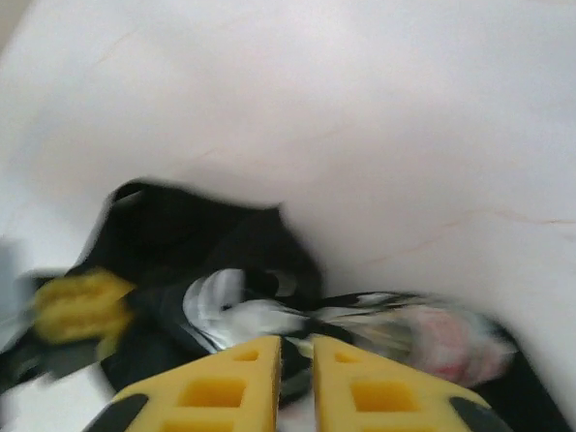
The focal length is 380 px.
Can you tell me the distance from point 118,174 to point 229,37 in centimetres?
18.6

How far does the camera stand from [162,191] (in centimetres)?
34.8

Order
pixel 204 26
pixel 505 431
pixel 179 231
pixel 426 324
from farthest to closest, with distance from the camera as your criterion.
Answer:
pixel 204 26, pixel 179 231, pixel 426 324, pixel 505 431

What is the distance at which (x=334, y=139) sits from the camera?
12.85 inches

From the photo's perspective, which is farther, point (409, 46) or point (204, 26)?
point (204, 26)

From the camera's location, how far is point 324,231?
1.027ft

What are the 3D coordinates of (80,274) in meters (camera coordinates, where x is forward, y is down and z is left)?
(0.247, 0.038, 0.135)

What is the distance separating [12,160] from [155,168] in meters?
0.231

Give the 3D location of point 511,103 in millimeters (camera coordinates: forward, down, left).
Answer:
(280, -84, -167)

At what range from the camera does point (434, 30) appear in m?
0.313

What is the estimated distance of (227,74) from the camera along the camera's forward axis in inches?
15.08

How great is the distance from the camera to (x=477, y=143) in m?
0.283

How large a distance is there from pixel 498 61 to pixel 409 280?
0.598 ft

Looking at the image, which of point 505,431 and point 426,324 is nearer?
point 505,431

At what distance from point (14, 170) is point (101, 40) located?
0.642ft

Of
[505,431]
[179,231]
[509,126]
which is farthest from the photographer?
[179,231]

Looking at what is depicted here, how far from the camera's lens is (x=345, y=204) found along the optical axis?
0.311 metres

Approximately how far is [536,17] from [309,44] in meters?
0.184

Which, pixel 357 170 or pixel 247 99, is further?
pixel 247 99

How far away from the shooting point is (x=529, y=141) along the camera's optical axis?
0.888 feet

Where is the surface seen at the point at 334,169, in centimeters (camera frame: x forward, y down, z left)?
(32.1, -3.9, -3.9)

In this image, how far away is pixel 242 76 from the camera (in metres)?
0.376
